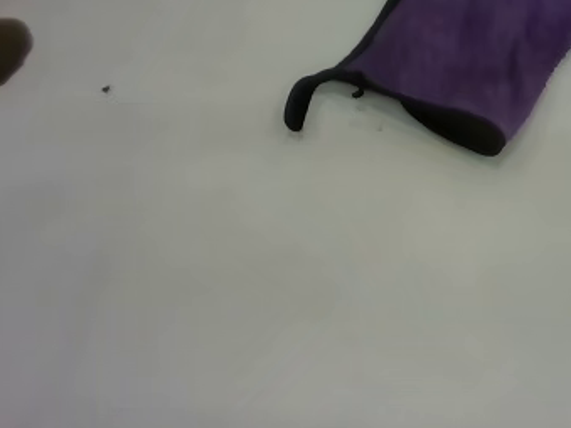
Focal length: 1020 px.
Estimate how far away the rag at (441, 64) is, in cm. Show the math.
Physical span ≈ 10.7 cm
Opposite edges: (372, 22), (529, 117)
Span in pixels = √((529 − 372)² + (117 − 22)²) = 184 px
Distance from the camera = focal length × physical span / span in pixels = 1020 × 10.7 / 184 = 59.3 cm
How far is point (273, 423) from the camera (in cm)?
47.2
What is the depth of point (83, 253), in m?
0.511
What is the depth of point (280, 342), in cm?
49.2
